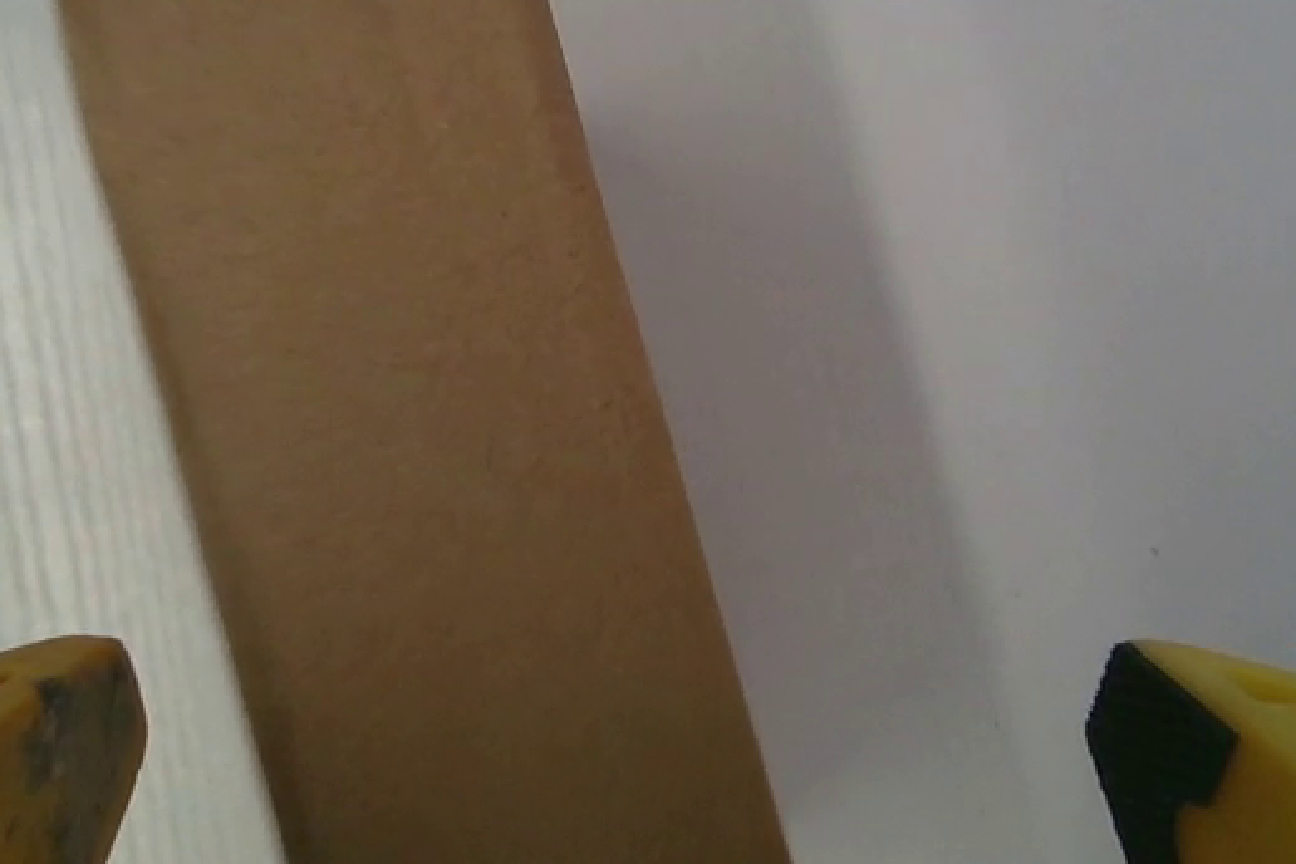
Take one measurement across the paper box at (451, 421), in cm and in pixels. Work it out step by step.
True size: about 4.4 cm
Opposite edges: (190, 495), (649, 366)
Size in pixels = sqrt((649 - 190)^2 + (495 - 366)^2) = 477 px
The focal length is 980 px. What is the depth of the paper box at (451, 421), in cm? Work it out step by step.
Depth = focal length * true size / size in pixels = 980 * 4.4 / 477 = 9.0 cm
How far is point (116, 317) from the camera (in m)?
0.185
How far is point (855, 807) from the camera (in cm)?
19.1
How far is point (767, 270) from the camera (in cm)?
19.6
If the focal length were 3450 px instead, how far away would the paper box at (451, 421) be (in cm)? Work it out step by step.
Depth = focal length * true size / size in pixels = 3450 * 4.4 / 477 = 31.8 cm
